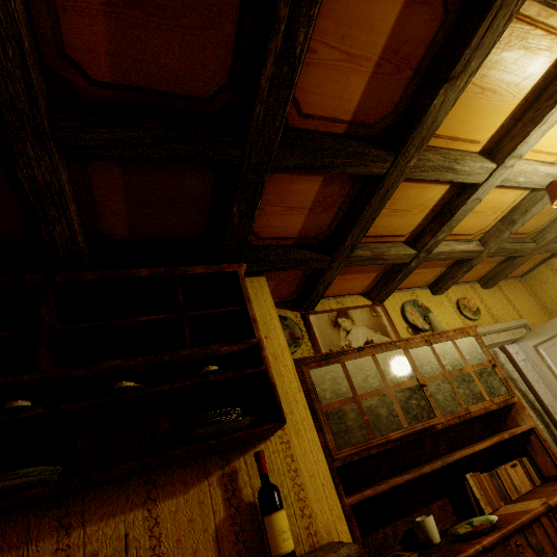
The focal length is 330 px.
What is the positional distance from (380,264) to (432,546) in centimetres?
193

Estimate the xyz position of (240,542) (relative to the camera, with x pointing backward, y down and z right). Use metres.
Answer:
(-1.44, 1.19, -0.17)

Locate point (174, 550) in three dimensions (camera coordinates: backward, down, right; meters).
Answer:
(-1.37, 1.16, -0.44)

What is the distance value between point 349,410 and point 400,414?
356 mm

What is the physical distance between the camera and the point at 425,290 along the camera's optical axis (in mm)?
3683

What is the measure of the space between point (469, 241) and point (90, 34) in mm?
3118

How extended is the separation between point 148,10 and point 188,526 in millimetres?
1984

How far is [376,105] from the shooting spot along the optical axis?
5.43 ft

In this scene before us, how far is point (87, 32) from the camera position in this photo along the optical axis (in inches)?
45.1

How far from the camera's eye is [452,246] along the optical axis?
2.95m

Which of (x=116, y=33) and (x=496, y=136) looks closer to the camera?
(x=116, y=33)

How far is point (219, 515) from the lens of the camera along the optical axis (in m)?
1.49

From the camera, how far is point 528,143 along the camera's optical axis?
2.01m

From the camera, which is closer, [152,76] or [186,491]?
[152,76]

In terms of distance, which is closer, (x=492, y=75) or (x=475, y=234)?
(x=492, y=75)

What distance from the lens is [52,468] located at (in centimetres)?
125

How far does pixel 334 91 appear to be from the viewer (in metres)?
1.54

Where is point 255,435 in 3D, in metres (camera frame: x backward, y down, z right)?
(-1.57, 0.77, -0.11)

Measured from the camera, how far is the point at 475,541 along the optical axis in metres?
1.69

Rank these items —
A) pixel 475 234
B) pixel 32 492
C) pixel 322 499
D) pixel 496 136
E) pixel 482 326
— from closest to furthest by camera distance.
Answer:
pixel 32 492, pixel 322 499, pixel 496 136, pixel 475 234, pixel 482 326

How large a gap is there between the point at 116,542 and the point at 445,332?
255 centimetres

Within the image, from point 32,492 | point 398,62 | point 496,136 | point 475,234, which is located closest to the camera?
point 32,492

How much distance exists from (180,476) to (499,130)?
263 cm
